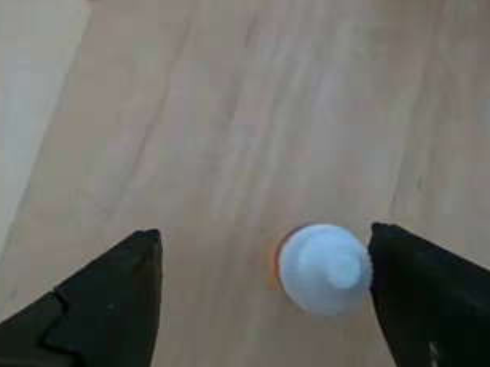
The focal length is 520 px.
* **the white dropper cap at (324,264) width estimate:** 1.8 centimeters
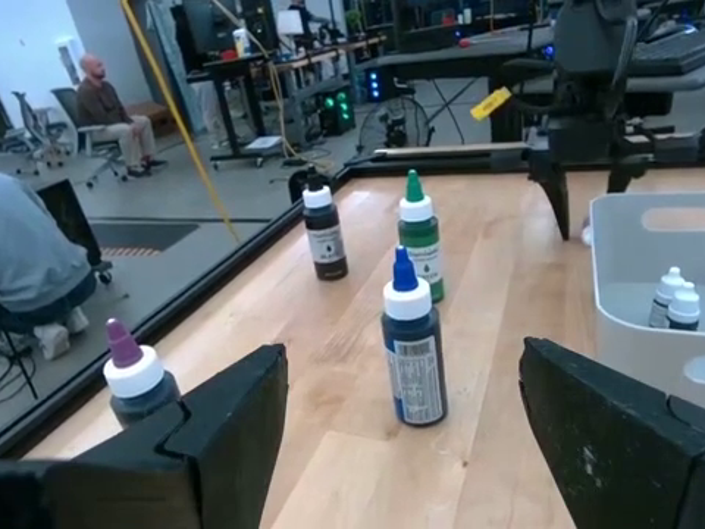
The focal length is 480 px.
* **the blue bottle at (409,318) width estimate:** 3.4 centimeters
